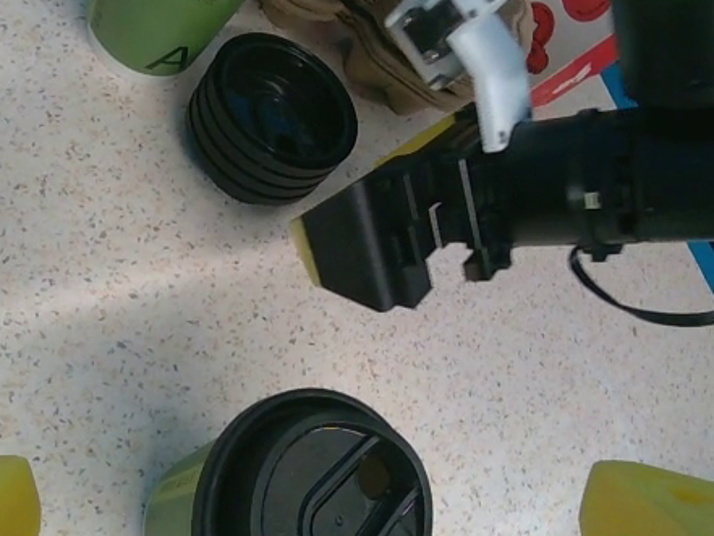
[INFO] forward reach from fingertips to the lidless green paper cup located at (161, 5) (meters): 0.26
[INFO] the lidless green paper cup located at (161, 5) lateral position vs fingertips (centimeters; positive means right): -7
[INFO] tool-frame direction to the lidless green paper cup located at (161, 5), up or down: up
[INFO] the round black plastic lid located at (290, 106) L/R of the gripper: left
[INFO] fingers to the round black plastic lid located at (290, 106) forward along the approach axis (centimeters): 30
